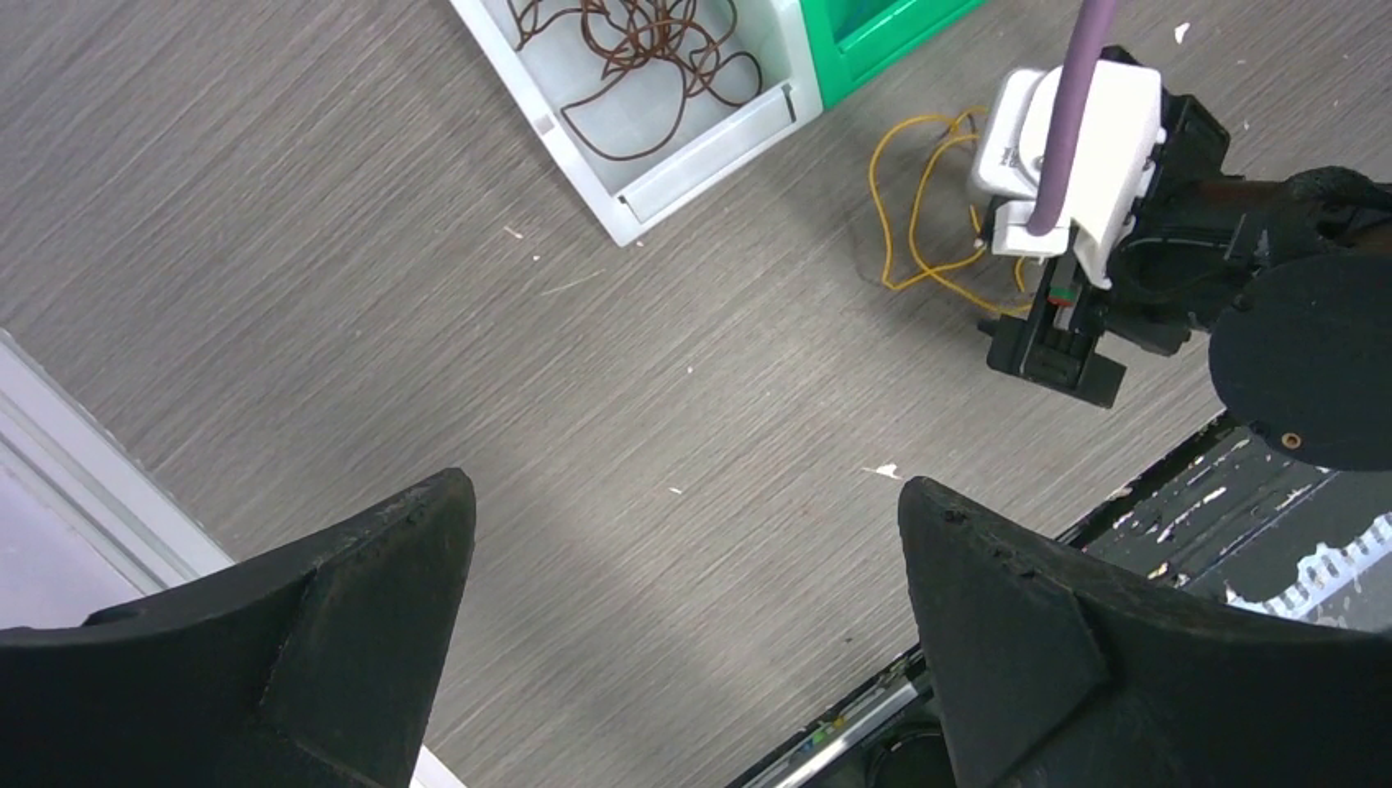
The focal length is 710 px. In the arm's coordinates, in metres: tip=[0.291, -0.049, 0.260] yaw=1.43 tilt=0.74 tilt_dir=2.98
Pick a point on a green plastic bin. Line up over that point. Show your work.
Green plastic bin: pixel (862, 32)
Spot straight below the gripper: (681, 371)
Error right in the image ≈ 0.082 m
Error up in the image ≈ 0.161 m
Image right, in the arm's axes = (cos(yaw), sin(yaw)) = (cos(1.43), sin(1.43)) = (0.140, 0.990)
Image up, in the arm's axes = (-sin(yaw), cos(yaw)) = (-0.990, 0.140)
Move = error right × image right + error up × image up = 0.082 × (0.140, 0.990) + 0.161 × (-0.990, 0.140) = (-0.148, 0.104) m
Goal = tip + move = (0.291, -0.049) + (-0.148, 0.104) = (0.143, 0.055) m
Length of the move = √((-0.148)² + 0.104²) = 0.181 m
Lined up before the move (within 0.02 m)? 0.181 ≥ 0.02, so no
